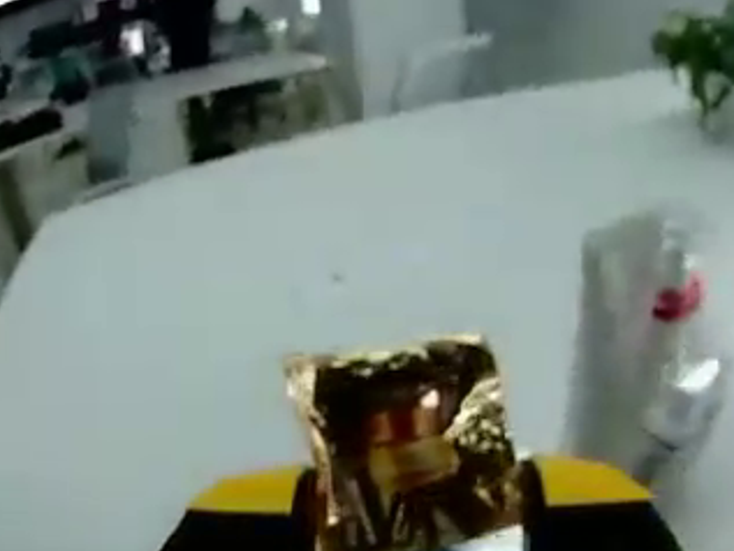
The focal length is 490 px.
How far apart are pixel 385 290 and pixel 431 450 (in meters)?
0.385

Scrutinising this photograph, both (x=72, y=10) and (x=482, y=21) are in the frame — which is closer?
(x=482, y=21)

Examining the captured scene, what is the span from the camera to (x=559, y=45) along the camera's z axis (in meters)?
2.756

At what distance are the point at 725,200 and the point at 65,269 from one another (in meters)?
0.992

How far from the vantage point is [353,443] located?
12.5 cm

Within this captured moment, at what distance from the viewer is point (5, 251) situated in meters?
2.167

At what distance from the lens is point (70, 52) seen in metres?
4.280

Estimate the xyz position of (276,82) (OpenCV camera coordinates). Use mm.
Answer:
(-650, -1328, 3204)

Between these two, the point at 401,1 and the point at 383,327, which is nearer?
the point at 383,327

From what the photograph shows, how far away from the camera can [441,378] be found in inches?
5.30

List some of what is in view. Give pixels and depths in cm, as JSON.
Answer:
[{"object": "shiny gold packet", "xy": [399, 443], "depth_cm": 12.5}]

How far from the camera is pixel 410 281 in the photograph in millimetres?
516

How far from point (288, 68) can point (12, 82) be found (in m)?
4.078

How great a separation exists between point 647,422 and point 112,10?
17.957 feet

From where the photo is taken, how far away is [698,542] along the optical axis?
8.55 inches

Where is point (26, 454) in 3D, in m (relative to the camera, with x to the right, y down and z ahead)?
(-0.321, 0.173, 0.358)

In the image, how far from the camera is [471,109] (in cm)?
107.9

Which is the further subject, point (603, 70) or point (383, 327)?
point (603, 70)
